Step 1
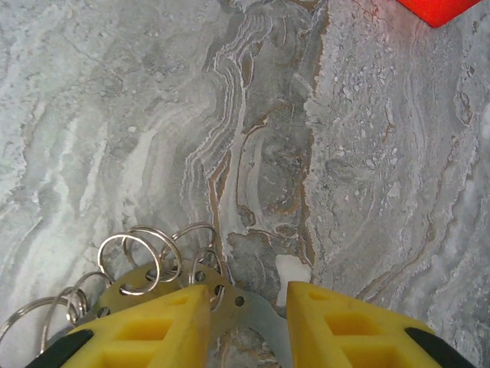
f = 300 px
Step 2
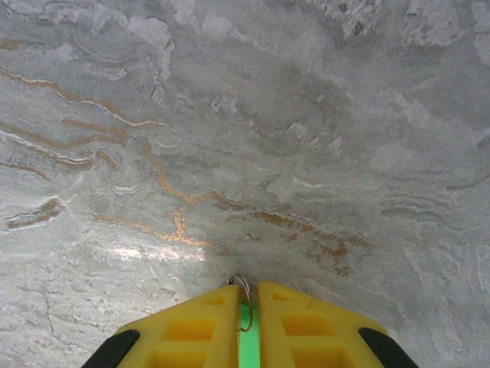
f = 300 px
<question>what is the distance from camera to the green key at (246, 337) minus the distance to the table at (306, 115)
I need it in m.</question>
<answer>0.021 m</answer>
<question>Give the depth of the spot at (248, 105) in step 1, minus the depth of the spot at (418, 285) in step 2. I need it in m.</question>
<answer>0.039 m</answer>
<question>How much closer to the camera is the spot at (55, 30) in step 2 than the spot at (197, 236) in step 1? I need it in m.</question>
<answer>0.029 m</answer>
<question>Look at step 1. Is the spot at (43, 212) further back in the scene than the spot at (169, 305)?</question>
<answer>yes</answer>
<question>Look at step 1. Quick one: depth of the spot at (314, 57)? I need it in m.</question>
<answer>0.149 m</answer>
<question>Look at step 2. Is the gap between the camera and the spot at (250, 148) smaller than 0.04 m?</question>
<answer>no</answer>
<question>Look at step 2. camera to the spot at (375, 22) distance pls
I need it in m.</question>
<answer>0.078 m</answer>
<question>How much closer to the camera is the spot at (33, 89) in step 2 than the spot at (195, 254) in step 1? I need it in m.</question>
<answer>0.023 m</answer>
